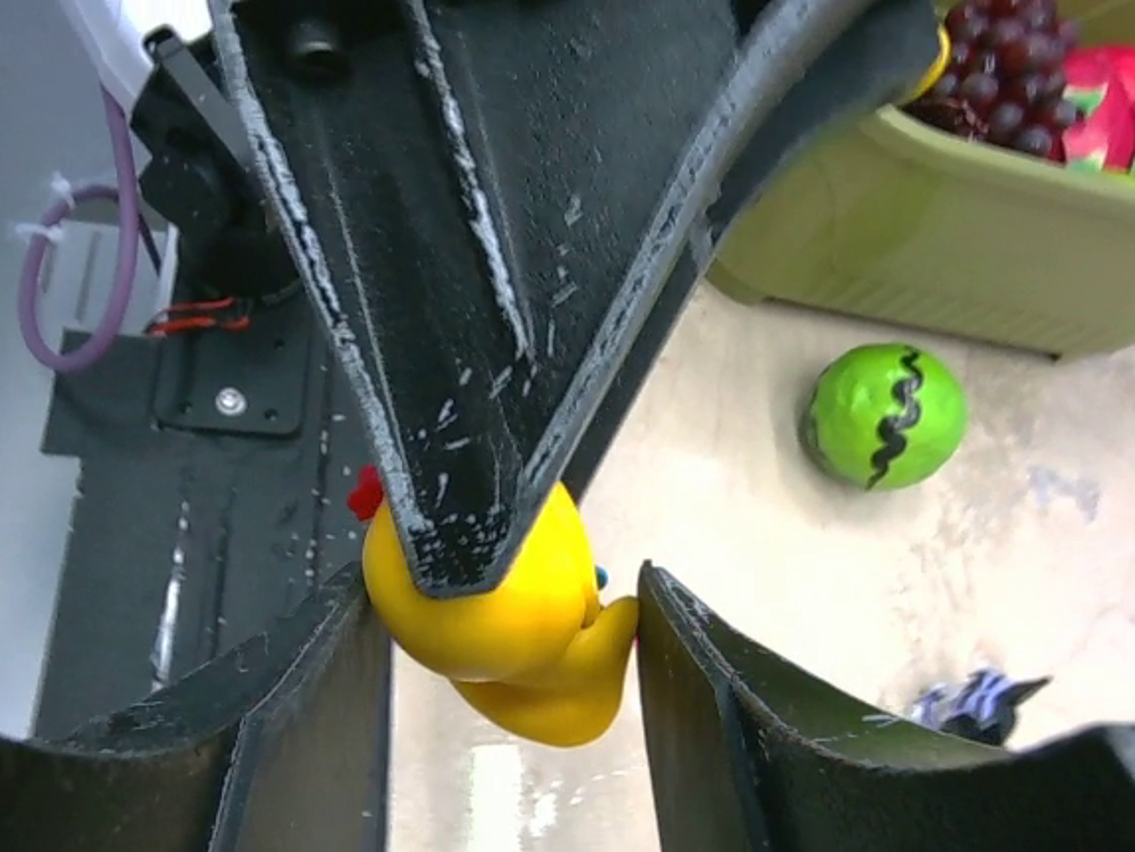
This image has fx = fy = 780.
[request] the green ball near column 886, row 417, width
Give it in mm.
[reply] about 81 millimeters
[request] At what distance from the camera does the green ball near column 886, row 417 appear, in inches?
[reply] about 15.9 inches
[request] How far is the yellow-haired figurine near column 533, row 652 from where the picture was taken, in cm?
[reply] about 12.4 centimeters
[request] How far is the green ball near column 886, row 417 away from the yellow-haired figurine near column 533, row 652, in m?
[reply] about 0.345 meters
